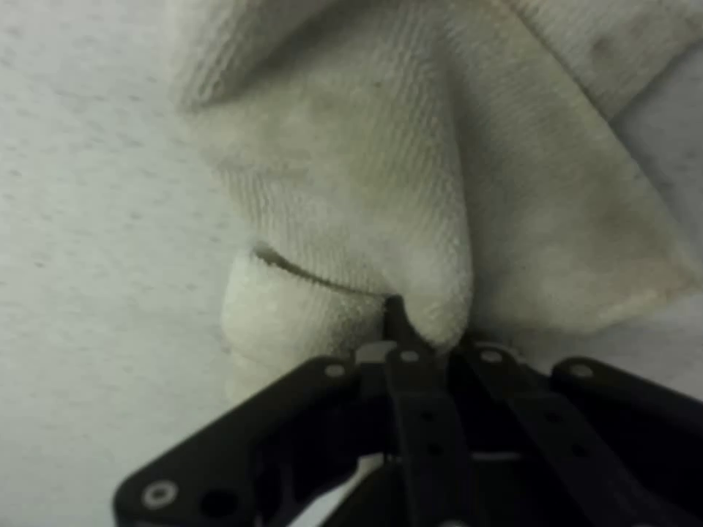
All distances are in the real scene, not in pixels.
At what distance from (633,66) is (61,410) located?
26.4cm

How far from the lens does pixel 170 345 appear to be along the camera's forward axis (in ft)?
0.69

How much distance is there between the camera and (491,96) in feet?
0.45

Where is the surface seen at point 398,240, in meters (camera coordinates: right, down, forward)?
(0.013, -0.006, 0.146)

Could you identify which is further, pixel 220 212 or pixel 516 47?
pixel 220 212

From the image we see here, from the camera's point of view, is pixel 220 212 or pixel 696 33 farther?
pixel 220 212

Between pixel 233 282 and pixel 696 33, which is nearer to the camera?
pixel 696 33

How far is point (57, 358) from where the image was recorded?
8.82 inches

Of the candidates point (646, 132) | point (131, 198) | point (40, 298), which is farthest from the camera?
point (40, 298)

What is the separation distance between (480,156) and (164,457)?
108 millimetres

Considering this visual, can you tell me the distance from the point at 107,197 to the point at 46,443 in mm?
173

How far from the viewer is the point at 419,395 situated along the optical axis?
106mm

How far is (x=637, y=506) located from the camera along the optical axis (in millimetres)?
76

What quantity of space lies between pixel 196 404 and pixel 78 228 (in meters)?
0.10

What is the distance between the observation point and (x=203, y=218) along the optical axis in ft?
0.56

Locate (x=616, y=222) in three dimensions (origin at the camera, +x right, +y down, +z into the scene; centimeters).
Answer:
(7.3, -1.2, 15.5)

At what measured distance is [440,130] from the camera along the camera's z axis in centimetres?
13.4

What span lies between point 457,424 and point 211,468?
0.04 meters

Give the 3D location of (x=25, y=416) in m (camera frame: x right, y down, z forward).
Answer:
(-0.161, 0.076, 0.256)

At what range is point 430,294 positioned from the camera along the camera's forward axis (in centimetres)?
14.8

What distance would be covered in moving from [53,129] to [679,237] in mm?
182

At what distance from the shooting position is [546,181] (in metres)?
0.15

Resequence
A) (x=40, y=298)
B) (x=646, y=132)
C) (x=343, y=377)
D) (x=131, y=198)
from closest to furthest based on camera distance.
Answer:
(x=343, y=377)
(x=646, y=132)
(x=131, y=198)
(x=40, y=298)
